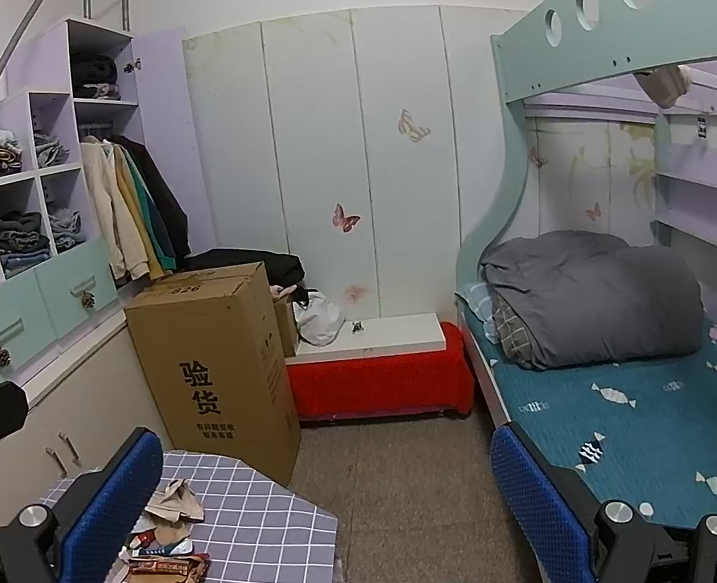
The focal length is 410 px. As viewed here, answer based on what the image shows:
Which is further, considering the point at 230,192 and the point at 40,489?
the point at 230,192

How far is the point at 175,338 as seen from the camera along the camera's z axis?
1.240m

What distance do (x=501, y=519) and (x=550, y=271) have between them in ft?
3.040

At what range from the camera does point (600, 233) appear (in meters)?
1.767

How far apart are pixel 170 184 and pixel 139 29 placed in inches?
34.22

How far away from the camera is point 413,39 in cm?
154.3

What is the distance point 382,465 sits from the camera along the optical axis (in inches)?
60.78

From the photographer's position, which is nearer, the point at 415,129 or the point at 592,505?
the point at 592,505

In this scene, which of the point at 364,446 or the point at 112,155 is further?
the point at 364,446

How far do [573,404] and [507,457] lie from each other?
120.6 centimetres

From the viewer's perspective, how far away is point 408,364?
5.386 feet

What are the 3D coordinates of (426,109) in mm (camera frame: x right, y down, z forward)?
(305, -793, 1648)

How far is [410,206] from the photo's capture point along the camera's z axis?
1797 mm

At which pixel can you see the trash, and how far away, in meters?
(166, 548), 0.456 meters

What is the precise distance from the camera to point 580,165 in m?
1.673

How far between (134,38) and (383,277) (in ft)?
5.501

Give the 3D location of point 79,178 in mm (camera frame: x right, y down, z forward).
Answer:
(-990, -424, 1189)

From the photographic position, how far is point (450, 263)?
73.89 inches
